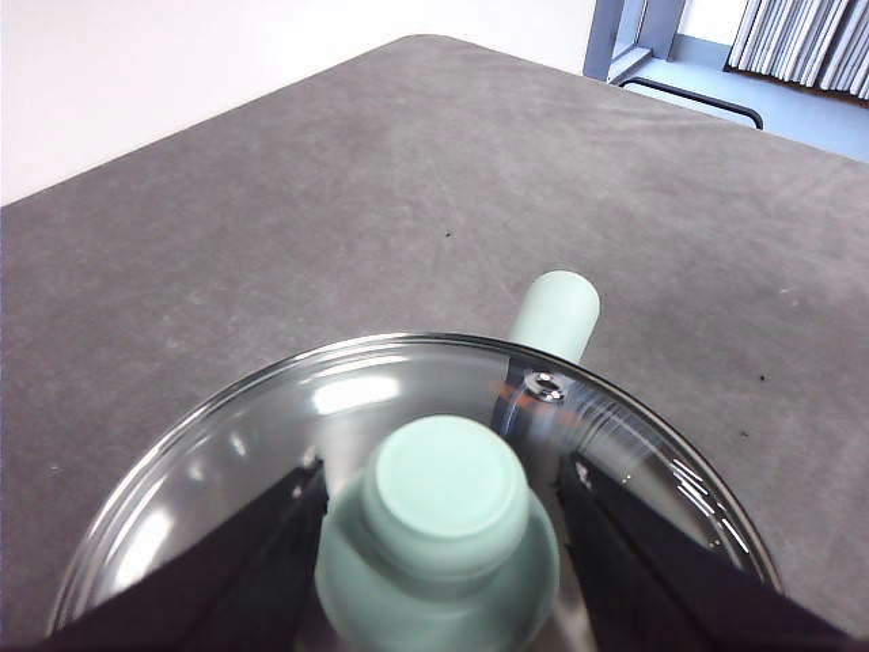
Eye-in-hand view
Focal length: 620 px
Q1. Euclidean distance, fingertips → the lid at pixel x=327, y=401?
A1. About 52 millimeters.

